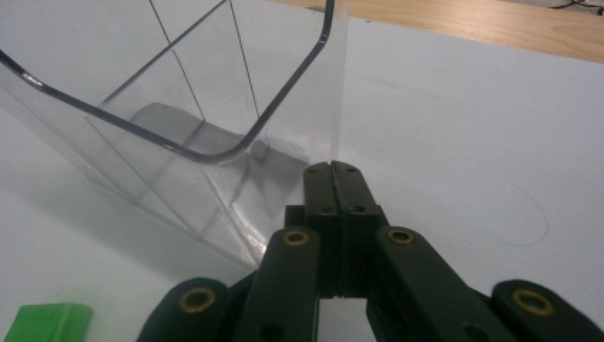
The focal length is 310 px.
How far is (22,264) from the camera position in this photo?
141 mm

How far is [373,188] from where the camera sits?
0.497 ft

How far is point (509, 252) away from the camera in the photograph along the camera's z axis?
130 millimetres

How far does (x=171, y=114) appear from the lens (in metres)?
0.192

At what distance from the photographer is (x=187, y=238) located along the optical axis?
14.3cm

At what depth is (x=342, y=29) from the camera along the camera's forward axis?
0.738 ft

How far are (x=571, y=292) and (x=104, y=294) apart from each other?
7.46 inches

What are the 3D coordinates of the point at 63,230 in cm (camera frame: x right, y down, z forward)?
(-11.6, 2.9, 15.0)

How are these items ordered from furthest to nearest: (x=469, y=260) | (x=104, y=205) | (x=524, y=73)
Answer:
1. (x=524, y=73)
2. (x=104, y=205)
3. (x=469, y=260)

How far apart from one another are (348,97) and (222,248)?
11.3 centimetres

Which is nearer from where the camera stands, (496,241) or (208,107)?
(496,241)

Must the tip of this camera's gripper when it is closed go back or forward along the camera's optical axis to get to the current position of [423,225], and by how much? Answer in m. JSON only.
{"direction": "forward", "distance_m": 0.026}

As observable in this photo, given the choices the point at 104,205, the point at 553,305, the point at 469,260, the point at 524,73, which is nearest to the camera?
the point at 553,305

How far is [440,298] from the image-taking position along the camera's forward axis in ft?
0.173

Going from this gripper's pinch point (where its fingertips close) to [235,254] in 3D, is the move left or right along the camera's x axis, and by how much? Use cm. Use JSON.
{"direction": "left", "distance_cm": 3.7}

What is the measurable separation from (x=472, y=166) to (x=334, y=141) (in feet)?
0.230

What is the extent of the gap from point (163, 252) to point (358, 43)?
0.179 metres

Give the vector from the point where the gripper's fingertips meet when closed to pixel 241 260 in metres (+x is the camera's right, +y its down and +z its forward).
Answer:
(-0.033, 0.030, 0.014)

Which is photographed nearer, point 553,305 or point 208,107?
point 553,305

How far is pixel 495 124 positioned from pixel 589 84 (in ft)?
0.220

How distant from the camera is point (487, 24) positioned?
0.244m

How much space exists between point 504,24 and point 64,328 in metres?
0.328

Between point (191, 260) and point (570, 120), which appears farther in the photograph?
point (570, 120)

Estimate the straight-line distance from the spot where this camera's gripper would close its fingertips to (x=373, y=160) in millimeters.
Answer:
58

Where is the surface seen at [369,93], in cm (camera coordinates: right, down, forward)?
(4.1, -4.7, 18.8)

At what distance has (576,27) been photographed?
0.780ft

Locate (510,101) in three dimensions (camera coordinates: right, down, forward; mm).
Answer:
(120, -39, 176)
